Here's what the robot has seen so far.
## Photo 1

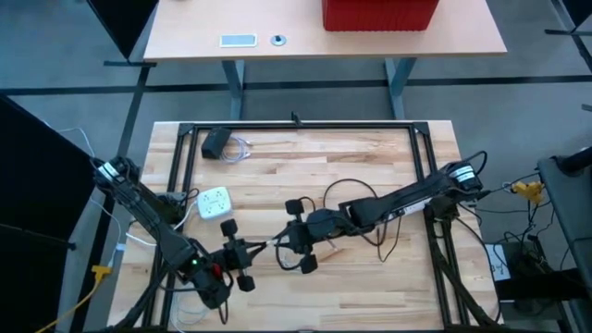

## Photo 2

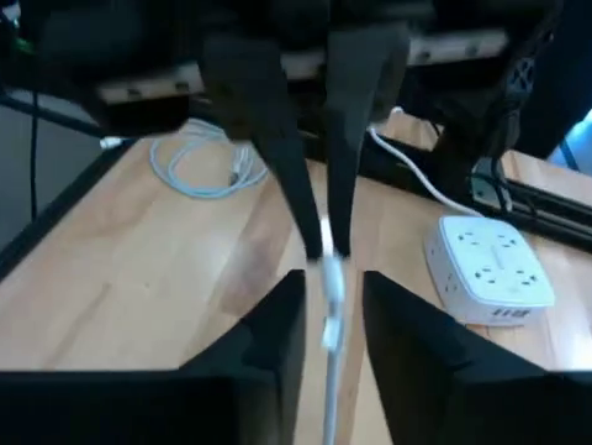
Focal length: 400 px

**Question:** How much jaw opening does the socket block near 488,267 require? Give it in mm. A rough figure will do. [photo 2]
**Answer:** 112 mm.

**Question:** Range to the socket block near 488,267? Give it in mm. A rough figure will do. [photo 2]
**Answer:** 380 mm.

